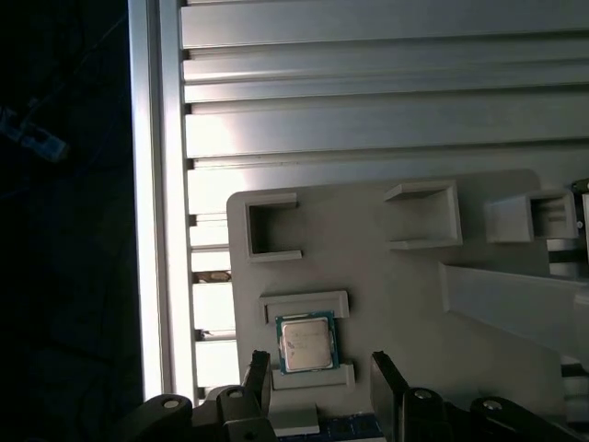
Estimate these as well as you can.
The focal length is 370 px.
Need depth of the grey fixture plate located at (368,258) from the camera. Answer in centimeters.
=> 24.7 cm
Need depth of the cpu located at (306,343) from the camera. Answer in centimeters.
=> 23.0 cm
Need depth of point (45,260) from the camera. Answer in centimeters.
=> 104.9 cm
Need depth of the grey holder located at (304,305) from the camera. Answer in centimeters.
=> 23.7 cm
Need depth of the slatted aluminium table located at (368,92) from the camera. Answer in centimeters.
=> 26.0 cm
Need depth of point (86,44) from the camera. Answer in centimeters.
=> 109.2 cm
